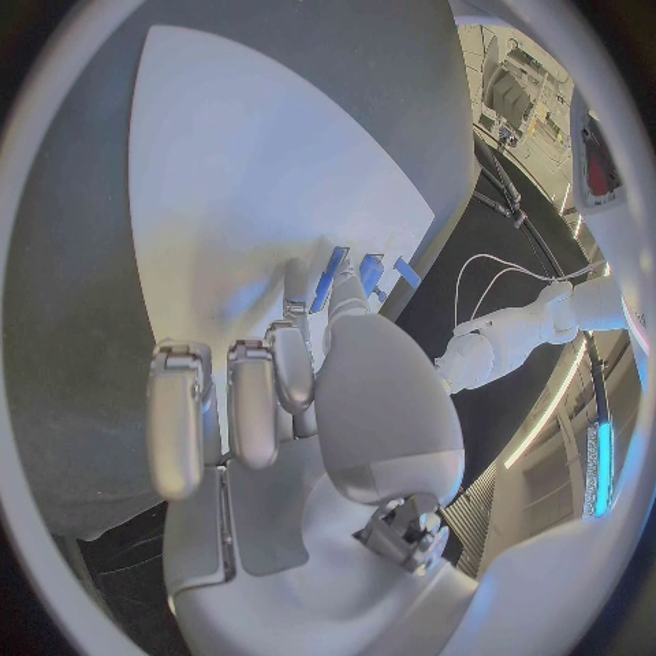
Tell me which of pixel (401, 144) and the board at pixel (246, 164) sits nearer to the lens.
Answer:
the board at pixel (246, 164)
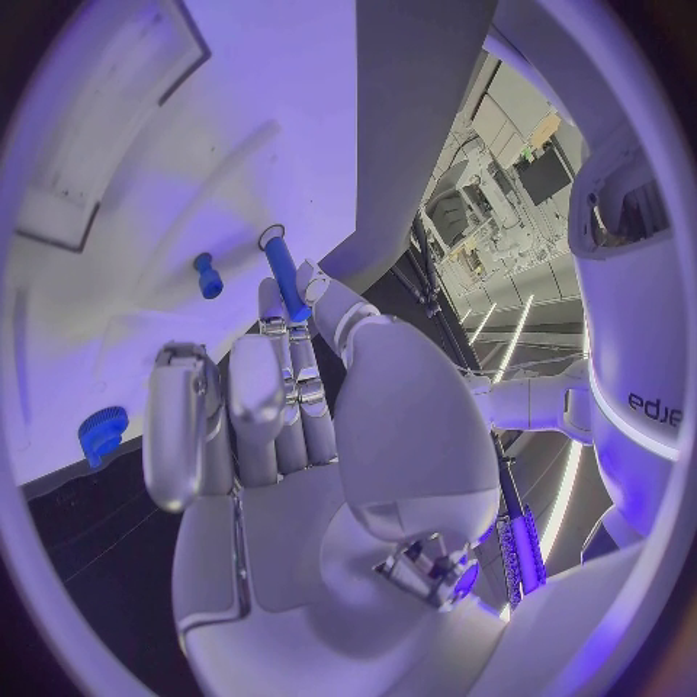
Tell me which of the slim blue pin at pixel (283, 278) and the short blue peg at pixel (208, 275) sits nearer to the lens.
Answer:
the short blue peg
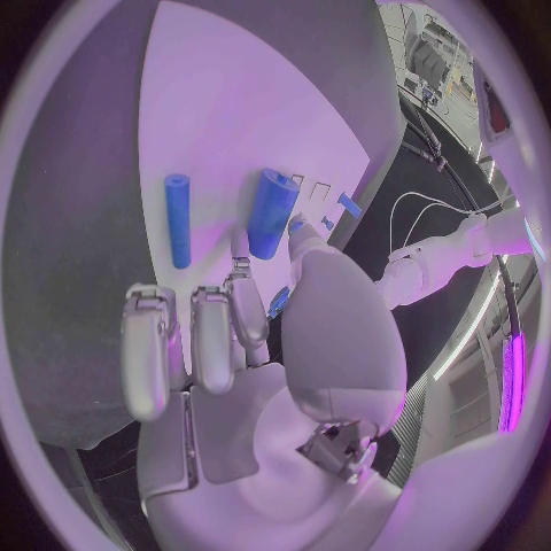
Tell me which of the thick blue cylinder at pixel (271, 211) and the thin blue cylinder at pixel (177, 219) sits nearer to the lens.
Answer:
the thin blue cylinder
